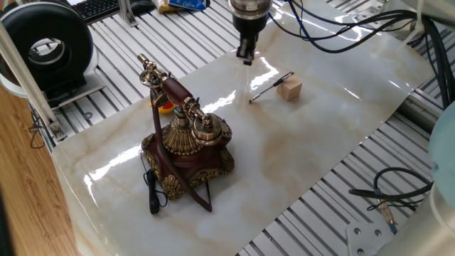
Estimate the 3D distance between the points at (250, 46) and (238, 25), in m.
0.075
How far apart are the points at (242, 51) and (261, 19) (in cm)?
7.8
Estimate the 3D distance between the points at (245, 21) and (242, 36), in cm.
4.3
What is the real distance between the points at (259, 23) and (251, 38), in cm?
5.2
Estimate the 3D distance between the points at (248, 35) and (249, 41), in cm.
1.7
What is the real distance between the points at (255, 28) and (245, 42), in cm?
4.0
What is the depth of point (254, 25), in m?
0.668
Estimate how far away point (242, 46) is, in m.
0.704
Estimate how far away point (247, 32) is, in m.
0.683
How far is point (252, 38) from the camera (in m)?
0.716
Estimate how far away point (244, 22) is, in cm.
66.3
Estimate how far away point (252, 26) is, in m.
0.670
